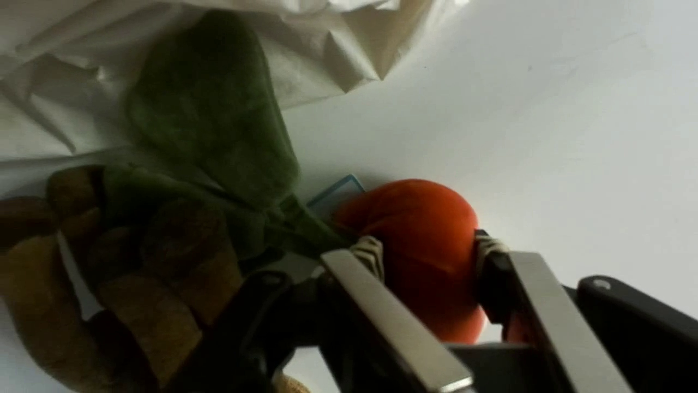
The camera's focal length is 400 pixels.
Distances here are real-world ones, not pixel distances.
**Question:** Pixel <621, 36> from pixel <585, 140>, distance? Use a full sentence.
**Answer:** The distance of pixel <621, 36> from pixel <585, 140> is about 4.4 cm.

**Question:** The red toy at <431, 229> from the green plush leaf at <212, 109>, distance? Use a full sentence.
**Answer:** The distance of the red toy at <431, 229> from the green plush leaf at <212, 109> is about 10.3 cm.

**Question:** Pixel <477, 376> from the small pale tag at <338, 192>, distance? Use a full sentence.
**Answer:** The distance of pixel <477, 376> from the small pale tag at <338, 192> is about 12.4 cm.

